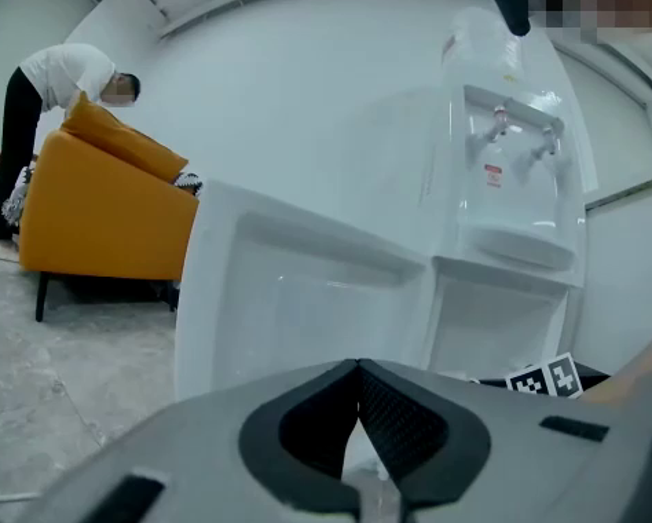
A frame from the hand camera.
farther from camera: pixel (249,172) than the open door at (286,293)? Reply YES or NO. Answer: YES.
farther from camera: pixel (315,289) than pixel (215,321)? Reply YES or NO. Answer: YES.
farther from camera: pixel (356,264) than pixel (483,353)? Reply YES or NO. Answer: NO.
farther from camera: pixel (329,220) than pixel (410,267)? Reply YES or NO. Answer: NO.
